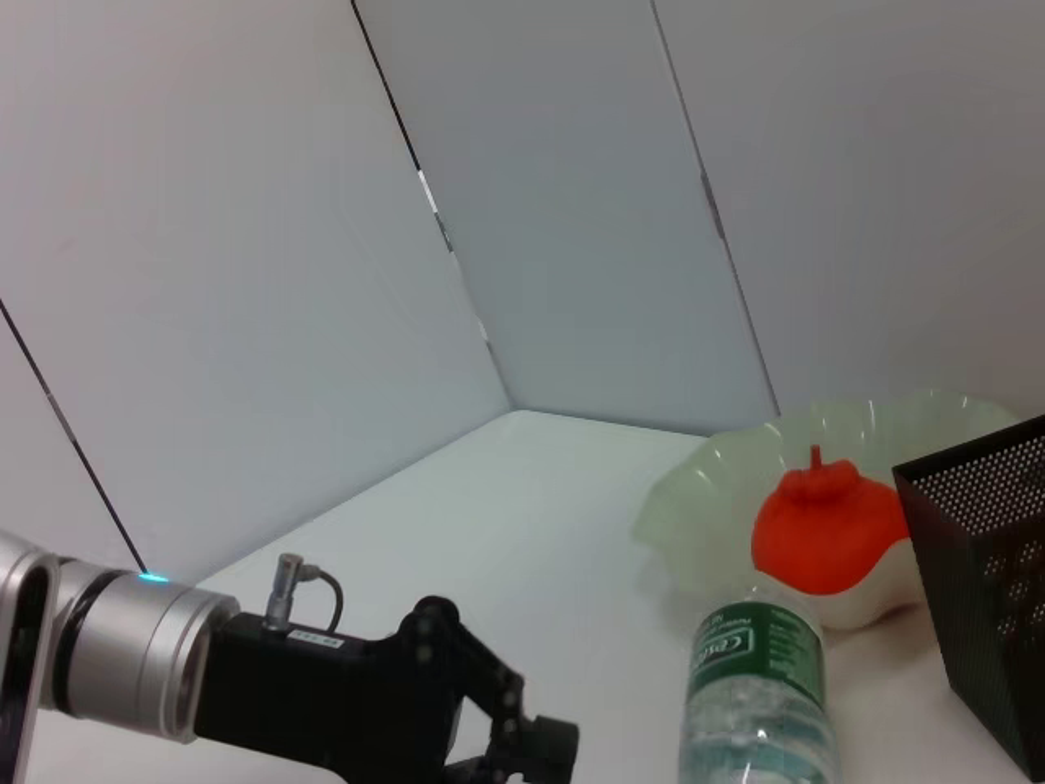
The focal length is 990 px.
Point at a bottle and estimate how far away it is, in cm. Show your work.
Pixel: (756, 727)
Edge pixels: (689, 681), (823, 681)
Apparent size = 823 - 689 = 134 px
True size ≈ 5.6 cm
Depth = focal length · true size / apparent size = 990 · 5.6 / 134 = 41.4 cm
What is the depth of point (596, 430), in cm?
93.0
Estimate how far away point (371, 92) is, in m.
0.97
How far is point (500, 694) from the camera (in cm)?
39.3
